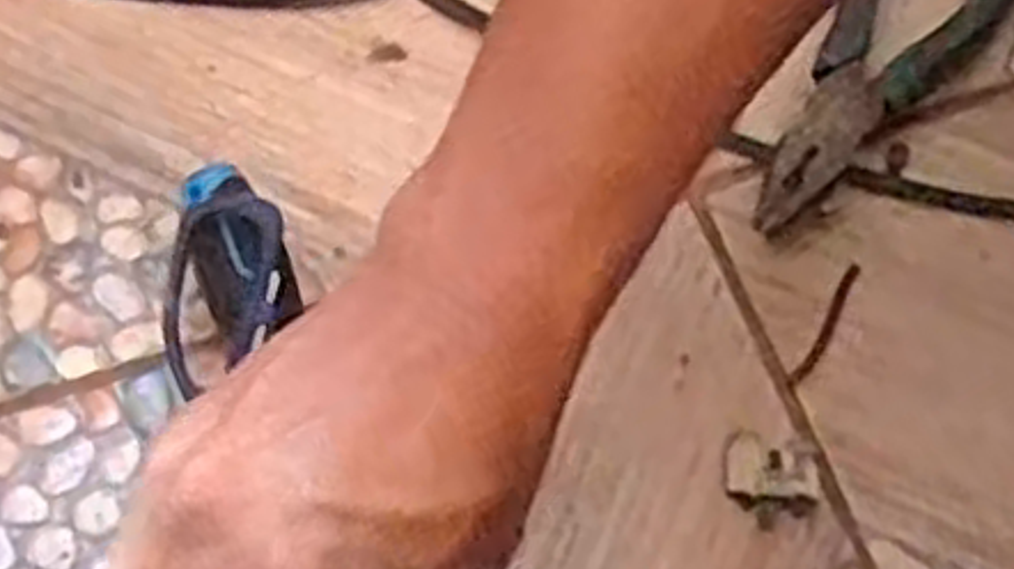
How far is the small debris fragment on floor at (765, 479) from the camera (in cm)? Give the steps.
Edge pixels: (721, 478), (819, 478)
True size ≈ 3.4 cm
Size in pixels = 819 − 721 = 98 px
Focal length ≈ 1500 px
Depth = focal length × true size / size in pixels = 1500 × 3.4 / 98 = 52.0 cm
